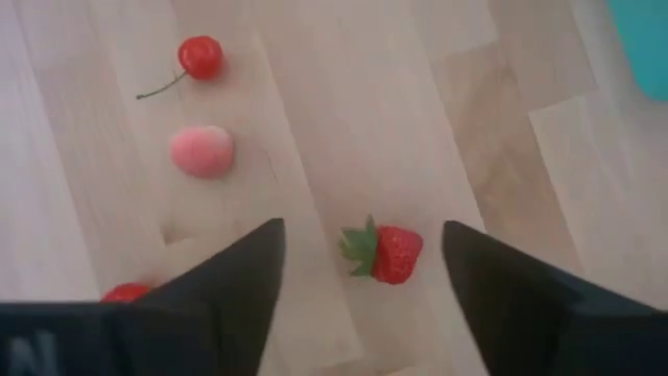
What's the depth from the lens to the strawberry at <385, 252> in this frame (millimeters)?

Around 182mm.

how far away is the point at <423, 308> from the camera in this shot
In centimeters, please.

It's about 20.3cm away.

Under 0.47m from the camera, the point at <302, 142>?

yes

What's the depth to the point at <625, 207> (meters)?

Maybe 0.206m.

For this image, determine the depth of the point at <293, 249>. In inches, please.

It's 8.1in away.

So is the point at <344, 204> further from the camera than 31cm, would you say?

no

